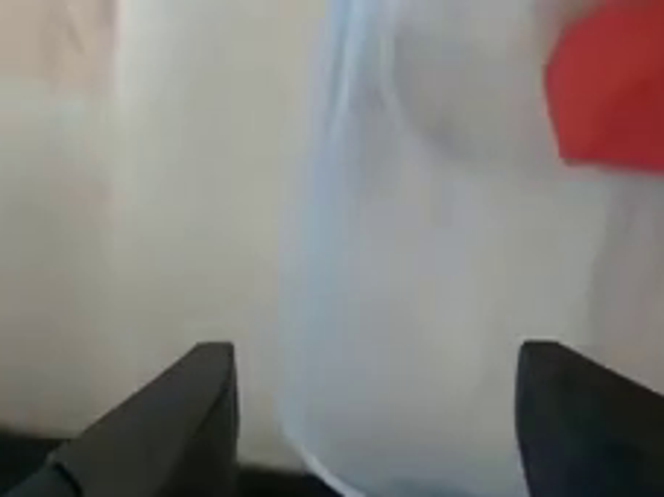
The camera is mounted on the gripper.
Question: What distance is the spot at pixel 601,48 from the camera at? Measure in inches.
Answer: 6.4

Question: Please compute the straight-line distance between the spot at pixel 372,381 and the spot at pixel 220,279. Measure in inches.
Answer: 1.8

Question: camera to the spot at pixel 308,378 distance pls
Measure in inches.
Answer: 9.1

